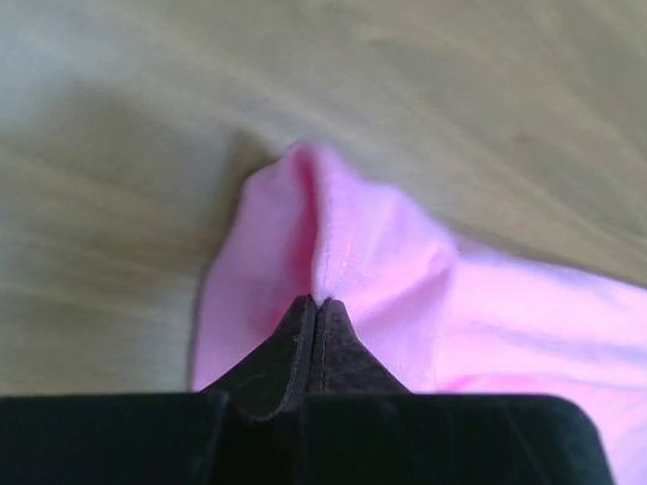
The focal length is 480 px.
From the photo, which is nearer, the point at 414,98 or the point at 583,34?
the point at 414,98

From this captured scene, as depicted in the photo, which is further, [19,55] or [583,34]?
[583,34]

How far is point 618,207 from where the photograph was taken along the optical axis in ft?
0.952

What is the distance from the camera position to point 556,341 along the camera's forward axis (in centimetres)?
28.3

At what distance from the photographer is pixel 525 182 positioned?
247 mm

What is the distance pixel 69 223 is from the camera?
15.5 cm

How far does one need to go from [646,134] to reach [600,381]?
0.167 m

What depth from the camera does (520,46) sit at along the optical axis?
226 millimetres

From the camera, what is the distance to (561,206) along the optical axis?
264 mm

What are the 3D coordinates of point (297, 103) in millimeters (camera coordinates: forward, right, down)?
(181, -10, -53)

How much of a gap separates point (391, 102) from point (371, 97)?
0.034 ft

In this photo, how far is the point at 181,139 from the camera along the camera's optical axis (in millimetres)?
165

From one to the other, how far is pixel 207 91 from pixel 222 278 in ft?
0.218

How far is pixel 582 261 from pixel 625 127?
0.084 m

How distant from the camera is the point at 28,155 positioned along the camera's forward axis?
0.479 ft

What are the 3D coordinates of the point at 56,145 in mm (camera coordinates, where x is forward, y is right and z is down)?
(149, -82, -30)

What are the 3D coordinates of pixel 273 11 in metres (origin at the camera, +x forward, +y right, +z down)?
(0.170, -0.018, -0.082)

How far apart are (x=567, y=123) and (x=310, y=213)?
6.89 inches

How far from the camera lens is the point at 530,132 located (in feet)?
0.790

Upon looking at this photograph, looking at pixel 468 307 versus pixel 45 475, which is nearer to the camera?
pixel 45 475

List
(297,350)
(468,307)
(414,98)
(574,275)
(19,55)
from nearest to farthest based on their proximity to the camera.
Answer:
(297,350) < (19,55) < (414,98) < (468,307) < (574,275)

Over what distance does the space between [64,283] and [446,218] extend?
0.532 ft

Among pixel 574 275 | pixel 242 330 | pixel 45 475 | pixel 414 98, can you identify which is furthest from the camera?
pixel 574 275
